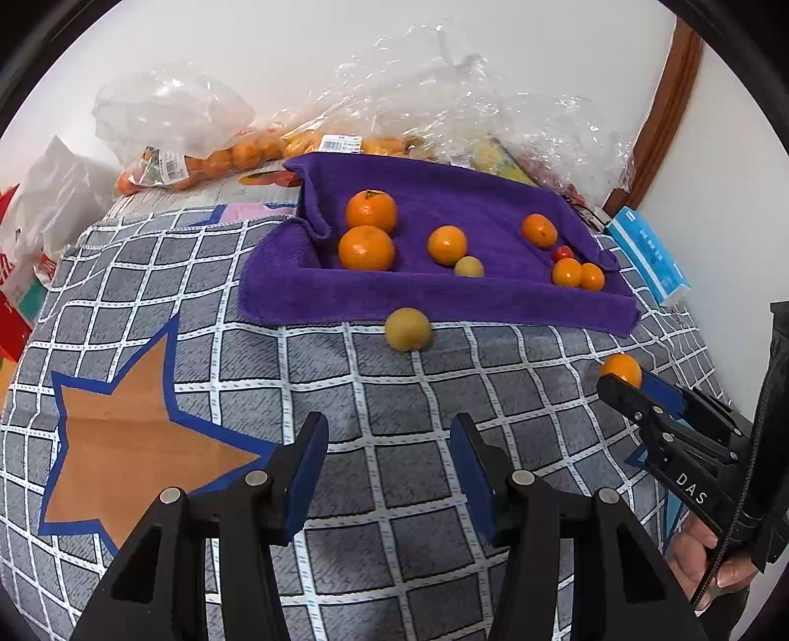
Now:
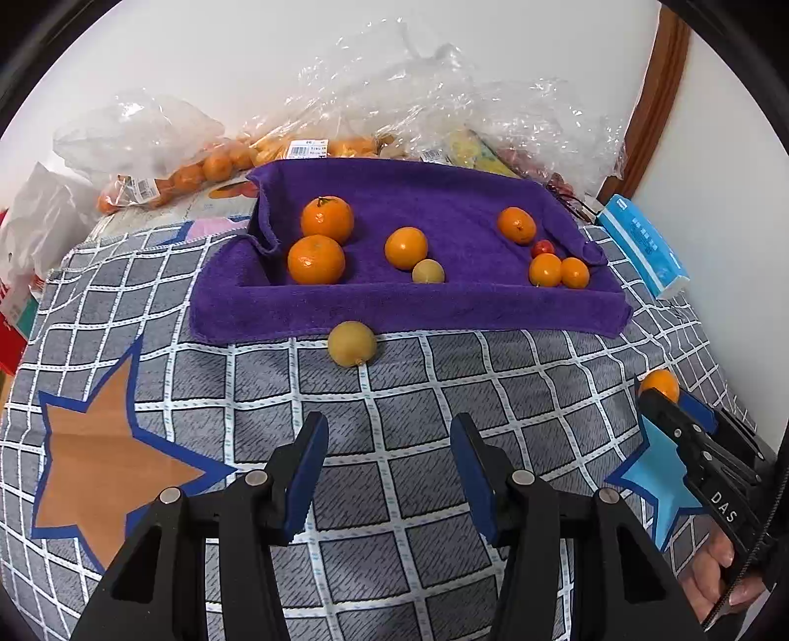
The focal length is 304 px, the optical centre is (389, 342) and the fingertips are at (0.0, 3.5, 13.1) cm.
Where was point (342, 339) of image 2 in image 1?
[400, 325]
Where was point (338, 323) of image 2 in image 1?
[394, 309]
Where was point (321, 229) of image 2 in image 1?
[368, 220]
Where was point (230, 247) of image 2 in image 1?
[282, 229]
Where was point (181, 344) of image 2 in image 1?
[228, 323]
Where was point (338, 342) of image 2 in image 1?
[395, 327]
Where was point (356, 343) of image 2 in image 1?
[413, 329]
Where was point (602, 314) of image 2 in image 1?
[616, 316]
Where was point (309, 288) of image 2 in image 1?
[371, 273]
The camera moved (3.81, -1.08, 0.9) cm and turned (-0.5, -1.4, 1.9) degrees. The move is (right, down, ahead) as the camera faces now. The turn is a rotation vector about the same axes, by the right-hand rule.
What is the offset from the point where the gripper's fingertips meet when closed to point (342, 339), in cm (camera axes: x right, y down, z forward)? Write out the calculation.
Match in image 1: (400, 325)
Lens distortion: small
Corrected for the turn = (400, 325) rotated by (0.5, 1.4, -1.9) degrees = (407, 322)
Shift in x = 407 − 342 = 65 px
Pixels from centre = 407 − 389 = 18 px
Depth = (focal length × move right − pixels from centre × move ahead) ÷ shift = (304 × 3.81 − 18 × 0.9) ÷ 65 = (1158.24 − 16.2) ÷ 65 = 1142.04 ÷ 65 = 17.6 cm
Right of the camera = (x − centre x) × depth ÷ focal length = (342 − 389) × 17.6 ÷ 304 = -2.7 cm
Down from the camera = (y − centre y) × depth ÷ focal length = (339 − 342) × 17.6 ÷ 304 = -0.2 cm
Offset = (right, down, depth) − fingertips = (-2.7, -0.2, 17.6) − (0.0, 3.5, 13.1) = (-2.7, -3.7, 4.5) cm
Between the fingers? no
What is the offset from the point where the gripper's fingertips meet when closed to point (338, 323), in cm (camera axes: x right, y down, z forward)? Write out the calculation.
Match in image 1: (394, 309)
Lens distortion: small
Corrected for the turn = (394, 309) rotated by (0.5, 1.4, -1.9) degrees = (400, 306)
Shift in x = 400 − 338 = 62 px
Pixels from centre = 400 − 389 = 11 px
Depth = (focal length × move right − pixels from centre × move ahead) ÷ shift = (304 × 3.81 − 11 × 0.9) ÷ 62 = (1158.24 − 9.9) ÷ 62 = 1148.34 ÷ 62 = 18.5 cm
Right of the camera = (x − centre x) × depth ÷ focal length = (338 − 389) × 18.5 ÷ 304 = -3.1 cm
Down from the camera = (y − centre y) × depth ÷ focal length = (323 − 342) × 18.5 ÷ 304 = -1.2 cm
Offset = (right, down, depth) − fingertips = (-3.1, -1.2, 18.5) − (0.0, 3.5, 13.1) = (-3.1, -4.7, 5.4) cm
Between the fingers? no
